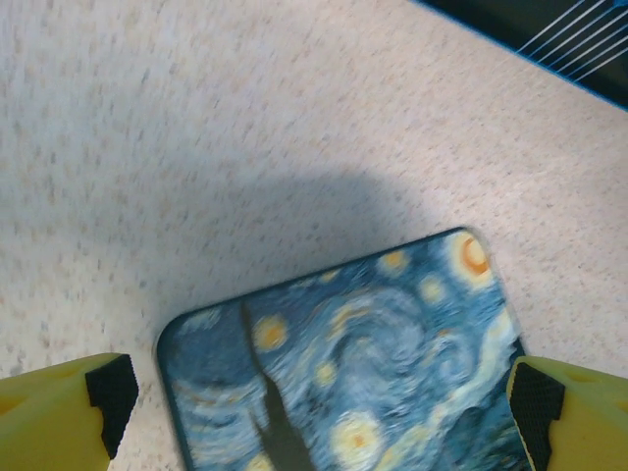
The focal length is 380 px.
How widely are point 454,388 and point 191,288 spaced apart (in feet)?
0.468

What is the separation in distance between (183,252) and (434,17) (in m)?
0.346

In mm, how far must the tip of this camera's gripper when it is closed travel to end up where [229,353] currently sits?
54

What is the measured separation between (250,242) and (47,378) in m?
0.159

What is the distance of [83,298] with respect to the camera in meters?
0.186

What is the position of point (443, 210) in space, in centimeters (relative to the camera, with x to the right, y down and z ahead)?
(10.5, -2.0, 31.1)

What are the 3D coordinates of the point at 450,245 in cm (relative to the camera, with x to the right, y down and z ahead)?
(7.1, 0.6, 19.8)

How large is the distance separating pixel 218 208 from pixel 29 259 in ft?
0.316

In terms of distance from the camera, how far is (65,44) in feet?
0.707

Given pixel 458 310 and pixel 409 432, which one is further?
pixel 458 310

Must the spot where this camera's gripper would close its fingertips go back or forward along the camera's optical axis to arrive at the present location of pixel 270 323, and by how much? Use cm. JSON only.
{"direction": "forward", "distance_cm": 5.3}

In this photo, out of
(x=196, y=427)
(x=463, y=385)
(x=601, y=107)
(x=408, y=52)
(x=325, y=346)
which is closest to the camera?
(x=196, y=427)

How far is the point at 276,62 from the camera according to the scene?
27.9cm

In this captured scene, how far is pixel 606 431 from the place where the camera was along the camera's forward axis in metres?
0.063

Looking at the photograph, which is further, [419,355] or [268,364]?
[419,355]

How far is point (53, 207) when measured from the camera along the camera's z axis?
0.191 meters

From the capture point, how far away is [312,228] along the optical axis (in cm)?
25.3

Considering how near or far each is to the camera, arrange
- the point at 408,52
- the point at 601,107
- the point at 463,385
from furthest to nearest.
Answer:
1. the point at 601,107
2. the point at 408,52
3. the point at 463,385

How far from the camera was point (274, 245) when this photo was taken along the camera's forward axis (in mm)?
238

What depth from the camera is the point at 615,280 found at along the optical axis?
394mm

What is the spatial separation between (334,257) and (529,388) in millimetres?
174

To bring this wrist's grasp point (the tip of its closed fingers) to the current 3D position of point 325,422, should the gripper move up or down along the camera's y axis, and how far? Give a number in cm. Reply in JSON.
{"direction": "down", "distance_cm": 3.7}

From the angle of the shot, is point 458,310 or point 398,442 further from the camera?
point 458,310

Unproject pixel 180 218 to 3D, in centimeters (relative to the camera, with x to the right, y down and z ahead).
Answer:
(-7.6, -0.9, 21.7)

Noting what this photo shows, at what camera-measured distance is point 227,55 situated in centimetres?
26.1

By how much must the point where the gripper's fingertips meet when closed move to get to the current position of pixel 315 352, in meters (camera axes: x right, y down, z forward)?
(-0.001, 0.012, 0.057)

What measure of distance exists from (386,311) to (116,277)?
136 mm
